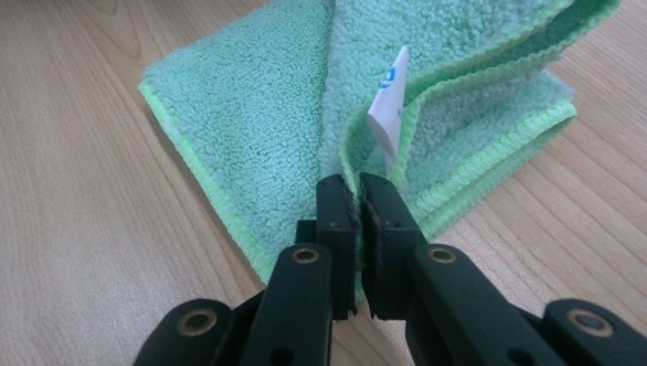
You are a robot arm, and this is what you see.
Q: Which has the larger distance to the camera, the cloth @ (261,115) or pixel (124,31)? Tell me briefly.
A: For the cloth @ (261,115) versus pixel (124,31), the deeper object is pixel (124,31).
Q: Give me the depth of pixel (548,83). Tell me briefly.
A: The z-distance from the camera to pixel (548,83) is 11.1 cm.
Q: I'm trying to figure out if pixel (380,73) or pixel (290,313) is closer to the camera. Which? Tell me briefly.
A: Comparing pixel (380,73) with pixel (290,313), the nearer to the camera is pixel (290,313).
